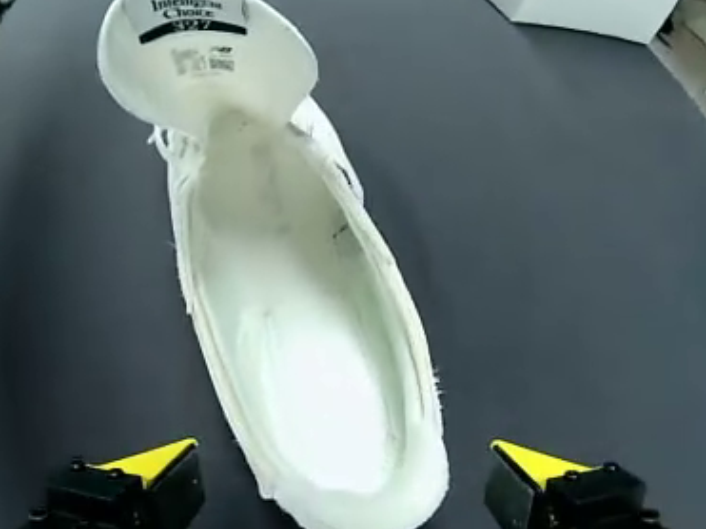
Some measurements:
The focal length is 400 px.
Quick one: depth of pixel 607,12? 37.0 cm
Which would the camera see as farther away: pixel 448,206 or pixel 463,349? pixel 448,206
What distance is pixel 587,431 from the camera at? 20.7 cm
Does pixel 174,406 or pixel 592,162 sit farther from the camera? pixel 592,162
